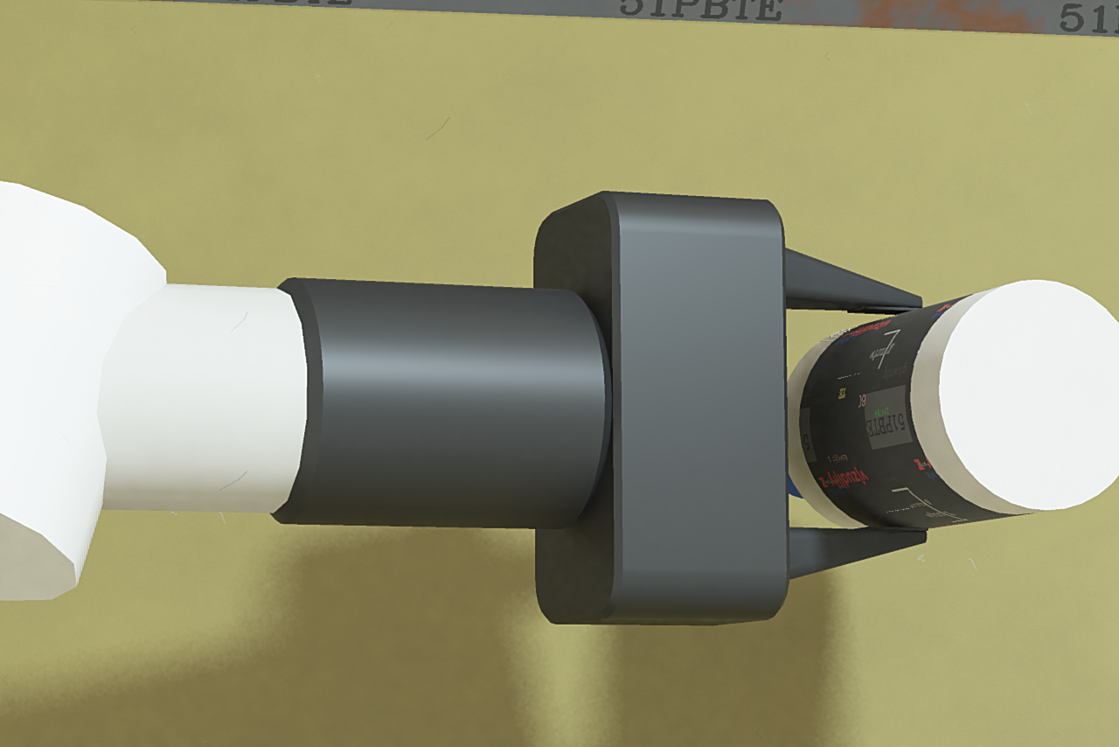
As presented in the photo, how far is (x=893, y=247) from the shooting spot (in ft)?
3.372

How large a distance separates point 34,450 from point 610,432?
0.461ft

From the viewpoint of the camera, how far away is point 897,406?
0.843 meters

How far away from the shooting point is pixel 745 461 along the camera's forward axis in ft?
2.769

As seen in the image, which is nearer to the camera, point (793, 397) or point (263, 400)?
point (263, 400)

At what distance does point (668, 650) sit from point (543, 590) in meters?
0.115

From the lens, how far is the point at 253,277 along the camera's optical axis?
105.0 cm

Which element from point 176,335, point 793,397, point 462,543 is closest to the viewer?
point 176,335

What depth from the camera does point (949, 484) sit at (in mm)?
836

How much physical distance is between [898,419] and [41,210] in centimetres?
20.8

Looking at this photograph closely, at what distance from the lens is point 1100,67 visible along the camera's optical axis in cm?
104.5

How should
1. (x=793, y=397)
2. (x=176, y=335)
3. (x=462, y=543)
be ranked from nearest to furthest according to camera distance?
(x=176, y=335) < (x=793, y=397) < (x=462, y=543)

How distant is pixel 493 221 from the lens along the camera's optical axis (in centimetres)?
104.8

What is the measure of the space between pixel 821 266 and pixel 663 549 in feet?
0.295

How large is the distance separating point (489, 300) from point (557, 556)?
70mm

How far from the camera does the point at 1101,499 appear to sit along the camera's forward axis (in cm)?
98.6

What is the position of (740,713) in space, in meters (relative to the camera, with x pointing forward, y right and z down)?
(0.971, 0.050, 0.093)

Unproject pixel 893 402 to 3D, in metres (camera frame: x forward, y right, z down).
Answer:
(0.845, 0.080, 0.007)

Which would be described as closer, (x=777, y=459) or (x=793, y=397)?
(x=777, y=459)

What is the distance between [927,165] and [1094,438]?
0.217 metres

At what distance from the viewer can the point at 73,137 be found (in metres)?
1.079

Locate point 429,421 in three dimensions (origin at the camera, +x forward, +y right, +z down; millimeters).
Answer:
(817, -30, 11)

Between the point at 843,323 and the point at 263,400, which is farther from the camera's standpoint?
the point at 843,323
